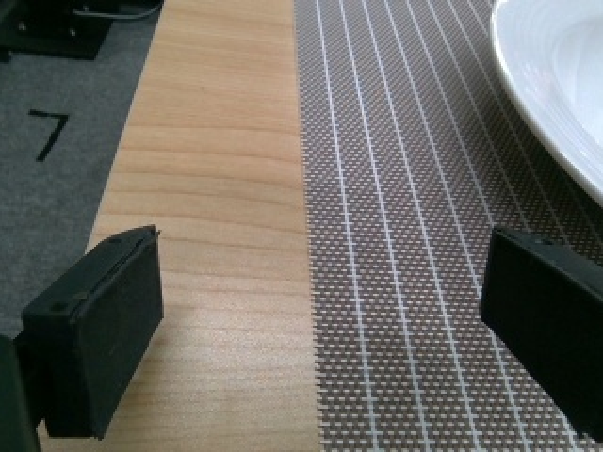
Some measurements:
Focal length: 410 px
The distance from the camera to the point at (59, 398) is 0.06 m.
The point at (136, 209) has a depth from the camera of 0.13 m.
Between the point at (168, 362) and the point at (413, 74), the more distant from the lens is the point at (413, 74).
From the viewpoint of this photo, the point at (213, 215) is 0.13 m away.
